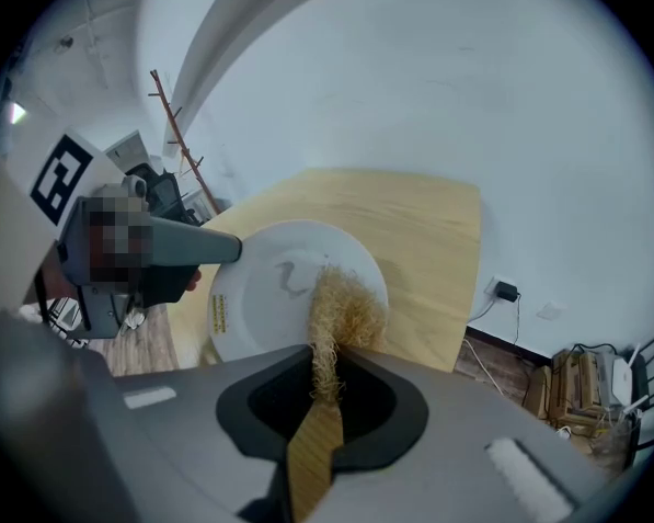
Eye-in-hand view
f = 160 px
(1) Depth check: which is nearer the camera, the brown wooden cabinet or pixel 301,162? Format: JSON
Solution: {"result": null}
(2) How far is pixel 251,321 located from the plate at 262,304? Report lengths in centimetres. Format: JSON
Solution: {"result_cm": 2}
